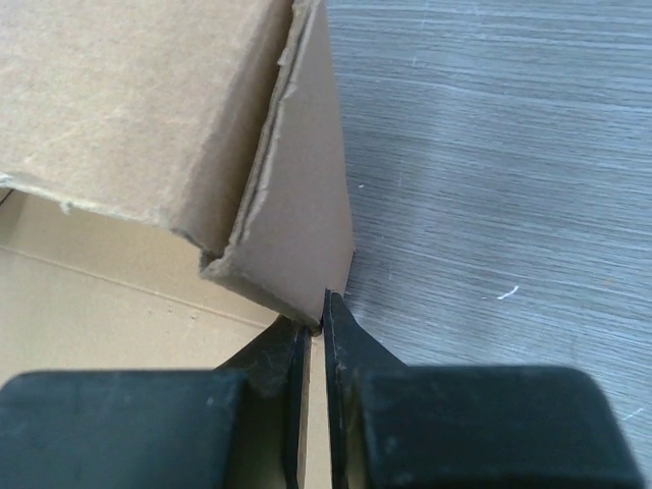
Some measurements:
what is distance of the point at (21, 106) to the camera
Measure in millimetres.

70 mm

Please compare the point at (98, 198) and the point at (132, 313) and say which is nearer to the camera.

the point at (98, 198)

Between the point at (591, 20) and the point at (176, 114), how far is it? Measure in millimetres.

245 mm

